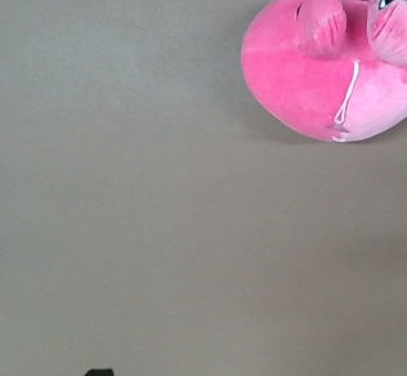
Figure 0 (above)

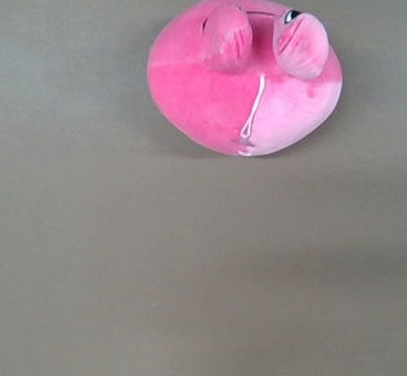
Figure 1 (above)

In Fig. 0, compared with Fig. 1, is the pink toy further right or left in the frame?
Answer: Right
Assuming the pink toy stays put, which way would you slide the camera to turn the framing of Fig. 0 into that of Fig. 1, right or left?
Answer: Right
